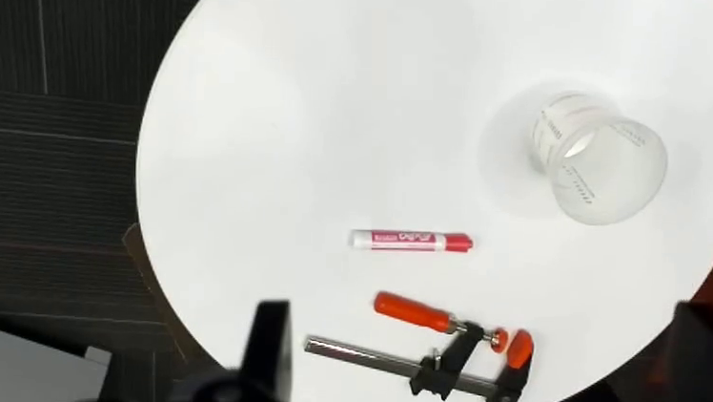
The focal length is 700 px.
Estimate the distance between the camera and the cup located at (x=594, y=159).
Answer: 60.9 centimetres
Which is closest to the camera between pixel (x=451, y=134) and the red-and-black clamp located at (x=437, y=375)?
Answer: pixel (x=451, y=134)
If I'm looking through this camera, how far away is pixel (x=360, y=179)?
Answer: 67.7 centimetres
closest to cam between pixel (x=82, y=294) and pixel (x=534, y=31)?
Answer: pixel (x=534, y=31)
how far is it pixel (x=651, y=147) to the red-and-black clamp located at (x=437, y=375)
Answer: 35.1 centimetres
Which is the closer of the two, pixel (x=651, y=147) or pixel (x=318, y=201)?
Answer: pixel (x=651, y=147)
